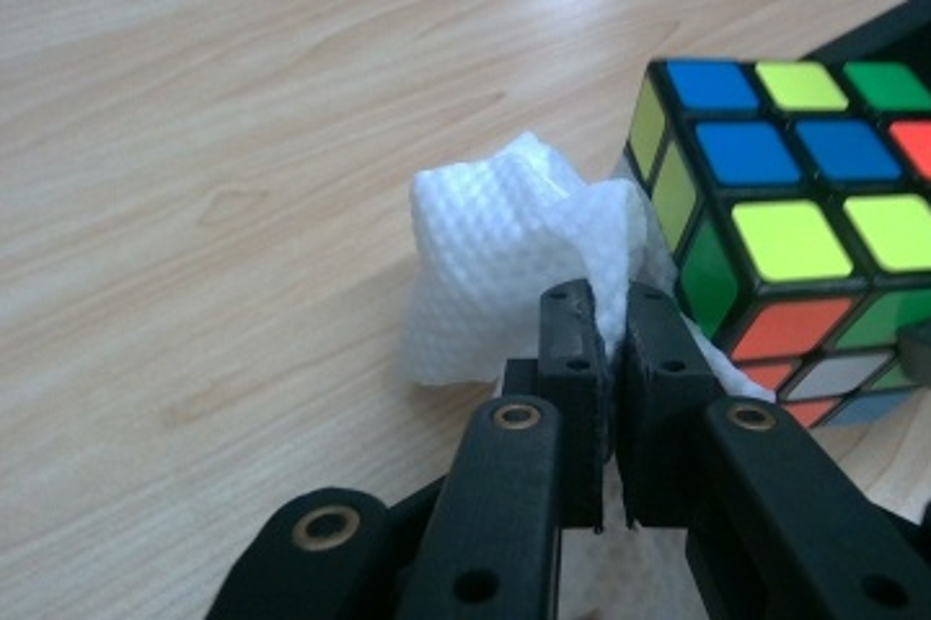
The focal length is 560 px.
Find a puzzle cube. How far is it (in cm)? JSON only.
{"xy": [846, 223], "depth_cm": 8.3}
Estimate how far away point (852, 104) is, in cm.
10.2
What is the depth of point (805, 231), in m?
0.081
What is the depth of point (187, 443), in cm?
13.0
